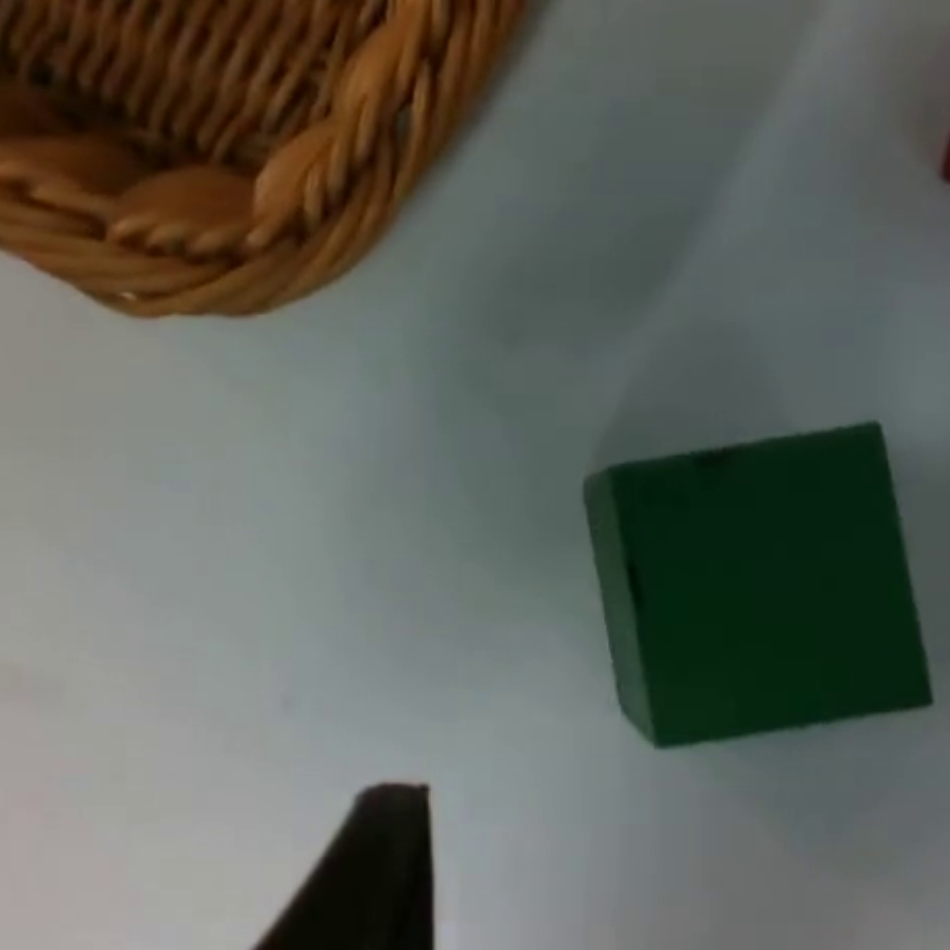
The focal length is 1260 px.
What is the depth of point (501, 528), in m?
0.265
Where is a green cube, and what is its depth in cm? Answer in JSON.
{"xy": [760, 580], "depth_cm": 21.9}
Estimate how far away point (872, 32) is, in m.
0.273
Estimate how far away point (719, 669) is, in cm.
21.8
